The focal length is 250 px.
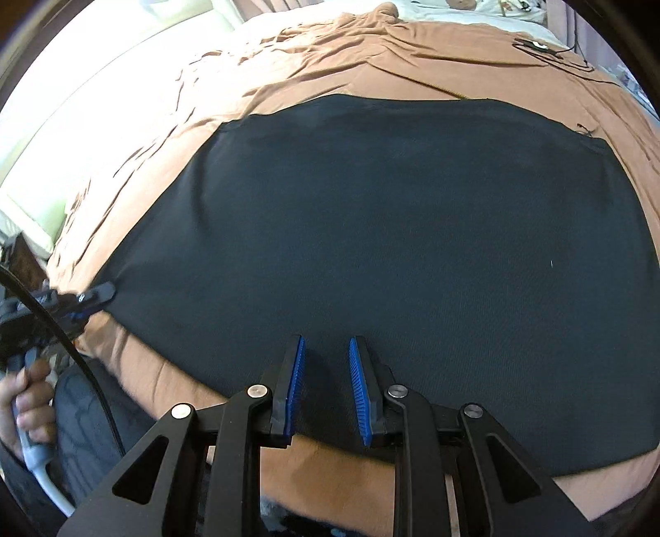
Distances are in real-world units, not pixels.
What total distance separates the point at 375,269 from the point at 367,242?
2.0 centimetres

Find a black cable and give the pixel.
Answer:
[62,330]

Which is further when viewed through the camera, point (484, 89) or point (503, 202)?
point (484, 89)

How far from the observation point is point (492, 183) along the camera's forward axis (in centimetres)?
16.4

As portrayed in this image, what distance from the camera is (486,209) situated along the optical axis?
0.155 m

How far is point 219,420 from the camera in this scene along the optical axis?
0.067 meters

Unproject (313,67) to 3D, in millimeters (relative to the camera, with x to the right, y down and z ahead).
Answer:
(-29, -453, 408)

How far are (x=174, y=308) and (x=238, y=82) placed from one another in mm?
659

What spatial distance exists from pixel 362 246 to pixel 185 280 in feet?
0.485

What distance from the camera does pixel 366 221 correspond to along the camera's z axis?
17.3cm

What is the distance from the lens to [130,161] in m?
0.511

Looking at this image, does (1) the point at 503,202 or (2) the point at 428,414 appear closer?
(2) the point at 428,414

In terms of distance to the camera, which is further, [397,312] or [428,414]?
[397,312]

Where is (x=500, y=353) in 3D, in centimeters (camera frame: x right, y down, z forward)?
(9.8, 4.2, 11.7)

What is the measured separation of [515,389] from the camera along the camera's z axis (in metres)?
0.105

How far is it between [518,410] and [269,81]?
26.07 inches

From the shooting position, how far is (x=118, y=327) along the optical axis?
0.202m

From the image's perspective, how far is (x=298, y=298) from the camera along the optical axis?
0.523 feet

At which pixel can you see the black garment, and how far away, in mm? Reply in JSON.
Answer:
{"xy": [392, 247], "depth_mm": 161}
